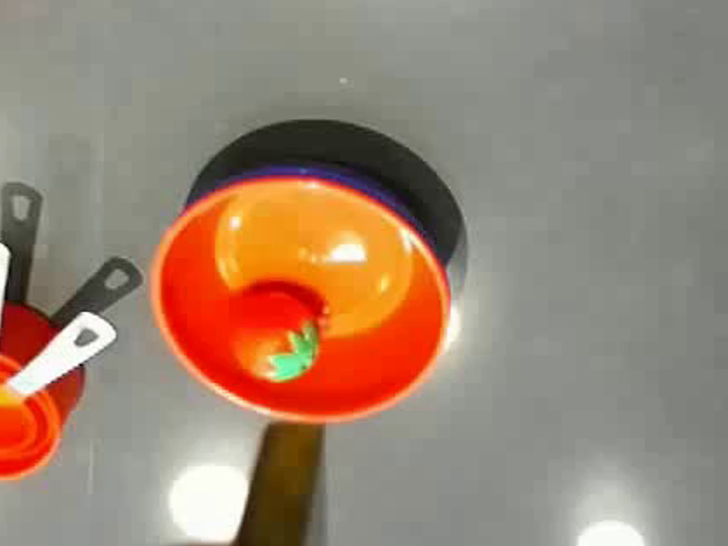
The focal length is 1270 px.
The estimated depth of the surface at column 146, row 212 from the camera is 633mm.
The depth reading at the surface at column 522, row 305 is 634mm.
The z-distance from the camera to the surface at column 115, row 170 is 623mm.
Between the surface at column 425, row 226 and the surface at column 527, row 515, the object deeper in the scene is the surface at column 527, row 515.
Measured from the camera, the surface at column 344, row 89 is 585mm away.
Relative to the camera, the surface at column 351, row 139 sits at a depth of 598mm.
